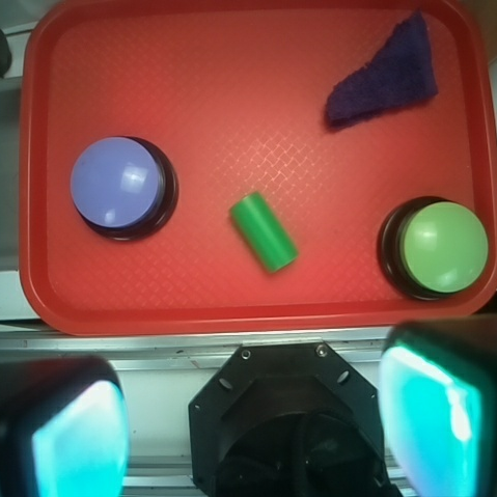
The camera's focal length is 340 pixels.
The green cylinder: how long? (in mm) Just the number.
Answer:
65
Compared to 20 mm, is the green cylinder wider?
Answer:
yes
Find the distance between the smaller green button @ (443, 247) and the dark purple cloth @ (385, 78). (in mm) Just the number.
Answer:
149
distance camera the smaller green button
(in mm) Just the number.
Answer:
256
The green cylinder is how far from the camera? (in mm) Just the number.
Answer:
273
